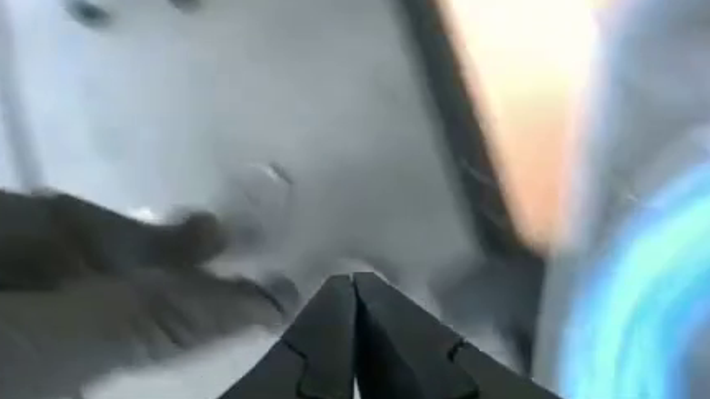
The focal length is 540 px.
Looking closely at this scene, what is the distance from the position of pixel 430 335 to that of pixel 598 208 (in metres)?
0.149

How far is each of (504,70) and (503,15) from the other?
0.021 meters

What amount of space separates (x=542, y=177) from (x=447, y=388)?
164mm

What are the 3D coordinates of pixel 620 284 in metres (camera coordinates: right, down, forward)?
(0.093, 0.030, 0.199)

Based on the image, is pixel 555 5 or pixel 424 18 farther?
pixel 424 18

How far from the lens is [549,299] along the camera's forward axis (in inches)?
8.33

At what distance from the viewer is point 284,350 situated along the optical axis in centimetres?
7.0

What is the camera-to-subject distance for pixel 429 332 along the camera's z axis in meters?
0.078

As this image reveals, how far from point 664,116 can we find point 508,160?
0.174 feet

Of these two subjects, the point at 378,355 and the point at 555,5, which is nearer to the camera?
the point at 378,355

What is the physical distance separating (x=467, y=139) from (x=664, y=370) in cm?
10.8

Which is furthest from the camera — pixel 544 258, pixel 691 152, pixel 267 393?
pixel 544 258

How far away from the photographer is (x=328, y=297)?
0.296 ft

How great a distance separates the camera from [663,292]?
0.194 metres

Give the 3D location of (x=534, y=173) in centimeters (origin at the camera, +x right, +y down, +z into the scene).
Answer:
(6.8, -1.0, 21.2)

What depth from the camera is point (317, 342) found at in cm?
7.3

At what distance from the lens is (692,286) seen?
0.622 ft

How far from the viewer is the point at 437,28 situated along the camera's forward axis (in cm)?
22.8

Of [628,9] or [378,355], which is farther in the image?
[628,9]

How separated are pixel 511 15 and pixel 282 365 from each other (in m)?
0.186

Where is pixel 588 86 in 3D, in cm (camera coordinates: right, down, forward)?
(8.4, -4.1, 20.2)

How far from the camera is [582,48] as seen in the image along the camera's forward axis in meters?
0.202

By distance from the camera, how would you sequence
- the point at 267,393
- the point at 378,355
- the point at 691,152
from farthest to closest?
the point at 691,152, the point at 378,355, the point at 267,393
